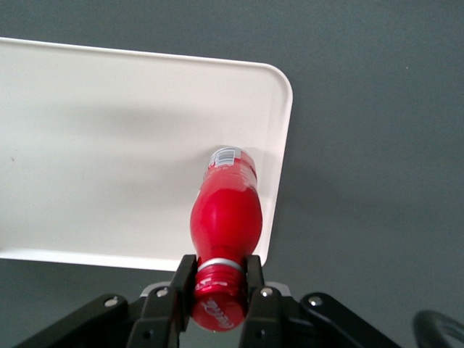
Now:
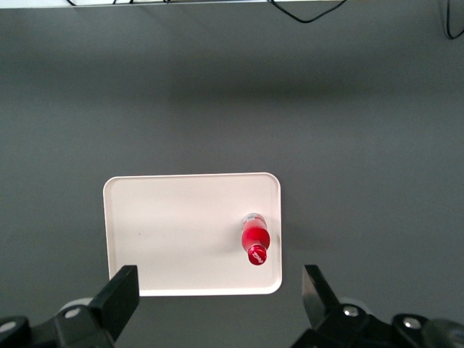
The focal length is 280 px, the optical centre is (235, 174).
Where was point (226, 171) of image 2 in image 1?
[186, 50]
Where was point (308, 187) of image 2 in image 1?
[344, 104]
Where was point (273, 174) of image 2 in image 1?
[281, 69]
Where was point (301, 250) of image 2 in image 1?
[306, 212]
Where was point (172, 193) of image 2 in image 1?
[71, 85]
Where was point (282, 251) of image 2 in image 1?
[275, 209]
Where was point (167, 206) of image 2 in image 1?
[64, 111]
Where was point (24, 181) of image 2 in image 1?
out of view
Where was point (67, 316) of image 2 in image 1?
on the gripper
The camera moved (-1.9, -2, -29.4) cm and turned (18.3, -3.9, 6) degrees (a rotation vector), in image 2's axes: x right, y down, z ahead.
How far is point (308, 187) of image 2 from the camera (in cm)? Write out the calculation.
Match in image 1: (344, 104)
Lens distortion: small
Without the rotation = (344, 104) rotated by (-18.3, 3.9, -6) degrees = (359, 182)
Parallax in x = 359 − 308 = 51 px
Pixels from centre = 359 − 235 = 124 px
Depth = (focal length × move right − pixels from centre × move ahead) ÷ parallax = (280 × (-1.9) − 124 × (-29.4)) ÷ 51 = (-532 − (-3645.6)) ÷ 51 = 3113.6 ÷ 51 = 61.1 cm
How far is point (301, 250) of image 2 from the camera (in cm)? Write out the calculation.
Match in image 1: (306, 212)
Lens distortion: small
Without the rotation = (306, 212) rotated by (-18.3, 3.9, -6) degrees = (344, 302)
Parallax in y = 302 − 250 = 52 px
Pixels from centre = 302 − 174 = 128 px
Depth = (focal length × move down − pixels from centre × move ahead) ÷ parallax = (280 × (-2) − 128 × (-29.4)) ÷ 52 = (-560 − (-3763.2)) ÷ 52 = 3203.2 ÷ 52 = 61.6 cm
